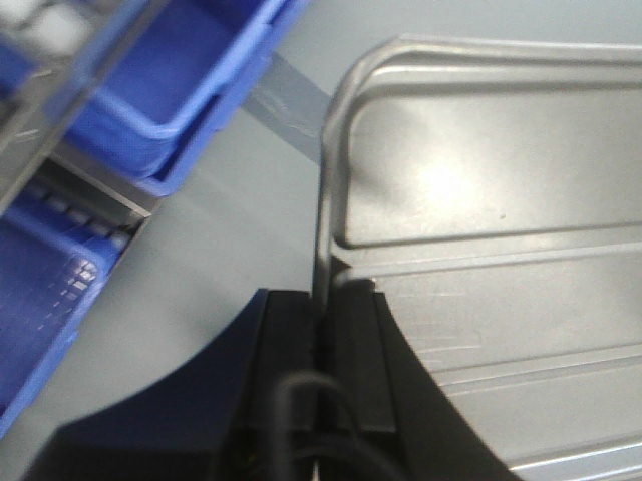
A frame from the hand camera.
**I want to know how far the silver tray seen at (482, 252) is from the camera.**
About 17 centimeters

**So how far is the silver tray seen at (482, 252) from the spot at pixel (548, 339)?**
About 5 centimeters

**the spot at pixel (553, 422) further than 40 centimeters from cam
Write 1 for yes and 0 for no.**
0

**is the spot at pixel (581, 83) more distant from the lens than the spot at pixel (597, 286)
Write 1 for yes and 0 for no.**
0

